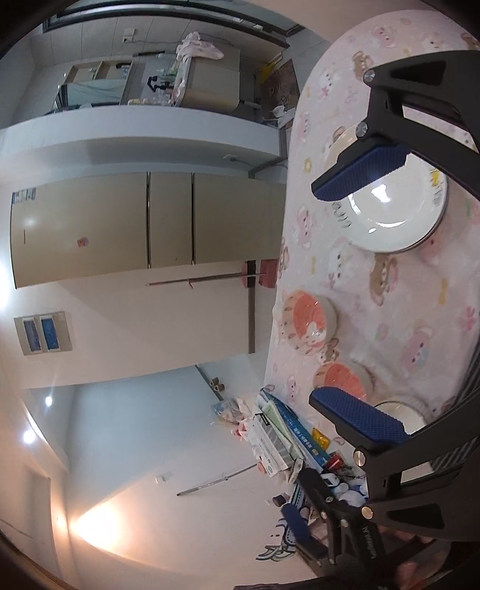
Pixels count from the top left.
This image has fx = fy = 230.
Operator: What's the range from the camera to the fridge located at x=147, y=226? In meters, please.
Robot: 1.05
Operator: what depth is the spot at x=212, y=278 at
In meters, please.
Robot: 1.56
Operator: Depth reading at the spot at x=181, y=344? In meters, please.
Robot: 1.79
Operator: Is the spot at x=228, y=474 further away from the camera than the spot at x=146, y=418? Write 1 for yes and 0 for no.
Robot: 0
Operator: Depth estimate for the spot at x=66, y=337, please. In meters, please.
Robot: 1.30
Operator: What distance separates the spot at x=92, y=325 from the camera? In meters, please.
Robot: 1.40
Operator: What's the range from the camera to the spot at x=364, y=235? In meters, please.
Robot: 0.29
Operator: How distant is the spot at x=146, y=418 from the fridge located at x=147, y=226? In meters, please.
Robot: 2.65
